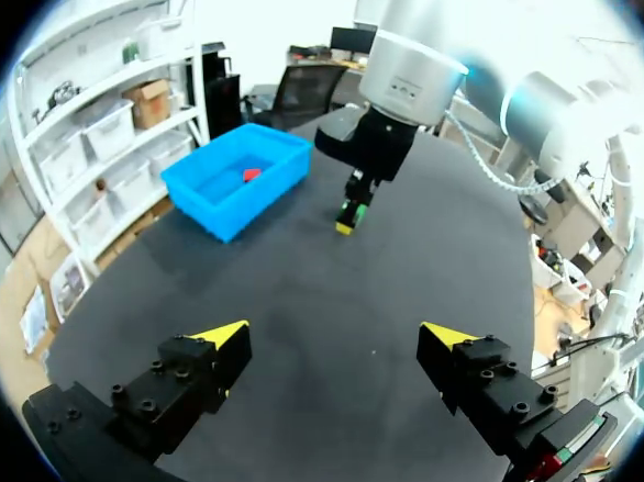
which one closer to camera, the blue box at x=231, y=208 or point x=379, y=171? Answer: Point x=379, y=171 is in front.
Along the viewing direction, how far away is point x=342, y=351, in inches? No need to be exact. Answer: Close to 9 in.
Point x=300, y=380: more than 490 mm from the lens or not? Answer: no
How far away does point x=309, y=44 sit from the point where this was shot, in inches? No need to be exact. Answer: 80 in.
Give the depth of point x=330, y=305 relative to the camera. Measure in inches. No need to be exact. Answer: Somewhere near 11 in.
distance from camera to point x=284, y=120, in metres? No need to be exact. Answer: Around 1.23 m.
